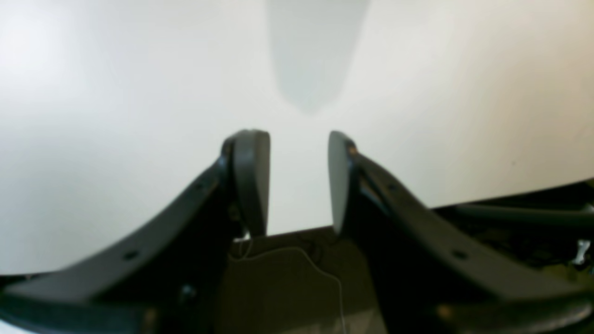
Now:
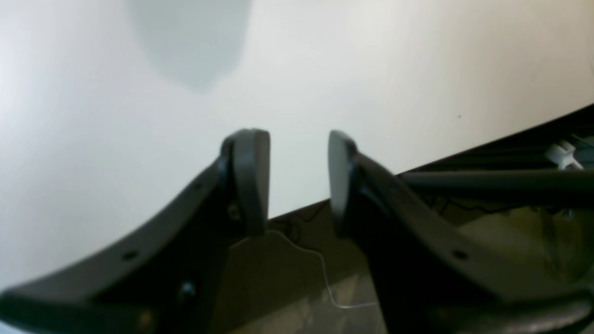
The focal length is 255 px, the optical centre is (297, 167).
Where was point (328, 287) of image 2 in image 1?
[342, 317]
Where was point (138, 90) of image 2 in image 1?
[263, 110]
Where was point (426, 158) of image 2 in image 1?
[476, 196]
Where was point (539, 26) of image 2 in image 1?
[588, 95]
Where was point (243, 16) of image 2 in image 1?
[344, 64]
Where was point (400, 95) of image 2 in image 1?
[458, 140]
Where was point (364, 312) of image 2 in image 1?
out of view
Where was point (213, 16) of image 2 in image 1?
[322, 62]
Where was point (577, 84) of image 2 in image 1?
out of view
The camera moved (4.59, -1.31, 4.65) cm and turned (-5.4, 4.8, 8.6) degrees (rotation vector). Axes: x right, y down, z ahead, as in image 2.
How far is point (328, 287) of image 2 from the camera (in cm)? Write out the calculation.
Match in image 1: (342, 317)
Lens distortion: small
Corrected for the turn = (342, 317) rotated by (5.4, -4.8, -8.6) degrees = (337, 278)
Parallax in x = 337 - 328 = 9 px, too small to triangulate
Estimated depth: about 99.7 cm
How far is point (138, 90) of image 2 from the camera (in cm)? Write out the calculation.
Match in image 1: (263, 110)
Lens distortion: small
Corrected for the turn = (263, 110) rotated by (5.4, -4.8, -8.6) degrees = (229, 91)
Parallax in x = 229 - 138 = 91 px
Pixels from centre = 229 - 297 = -68 px
Depth = (focal length * move right - pixels from centre * move ahead) / parallax = (255 * 4.59 - (-68) * 4.65) / 91 = (1170.45 - (-316.2)) / 91 = 1486.65 / 91 = 16.3 cm
